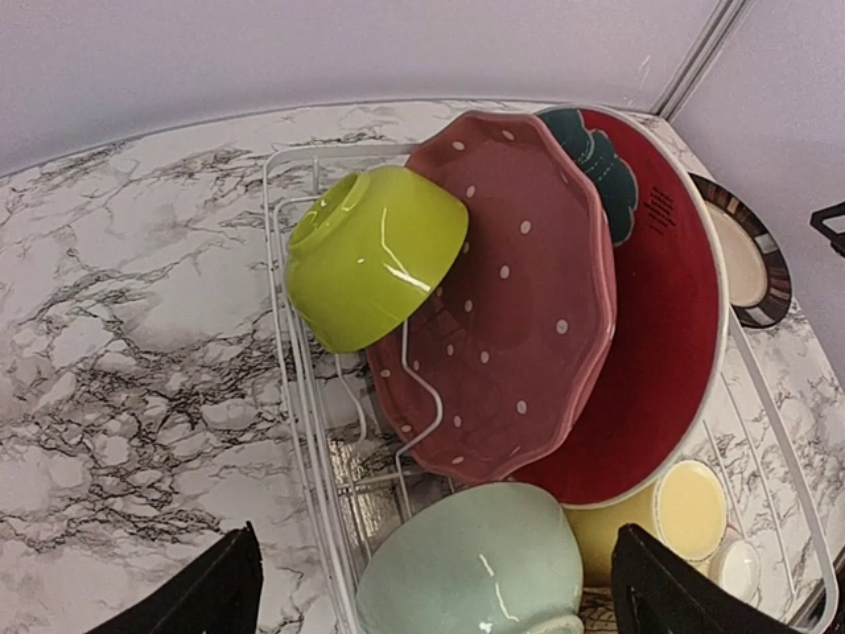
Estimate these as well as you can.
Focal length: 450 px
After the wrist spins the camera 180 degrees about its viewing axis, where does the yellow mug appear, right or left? Left
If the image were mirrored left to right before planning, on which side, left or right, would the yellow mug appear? Left
